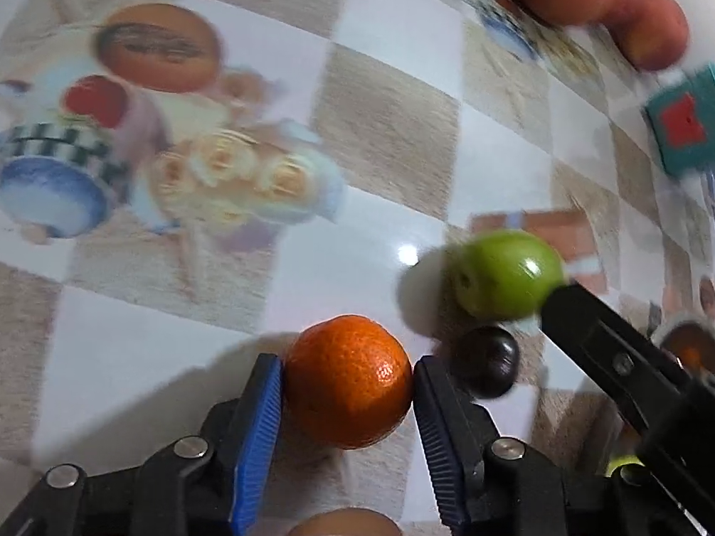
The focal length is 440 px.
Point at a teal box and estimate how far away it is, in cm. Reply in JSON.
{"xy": [693, 123], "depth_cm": 25.7}
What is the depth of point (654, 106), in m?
0.290
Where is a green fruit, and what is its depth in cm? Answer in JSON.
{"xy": [504, 274], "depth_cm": 14.7}
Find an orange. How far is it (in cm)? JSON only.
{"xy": [345, 370], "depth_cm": 10.8}
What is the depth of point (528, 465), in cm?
6.7
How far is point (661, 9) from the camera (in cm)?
26.1
